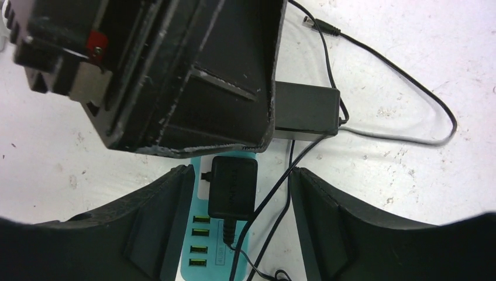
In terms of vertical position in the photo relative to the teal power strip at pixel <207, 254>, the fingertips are further up.
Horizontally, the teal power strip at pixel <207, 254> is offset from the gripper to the left.
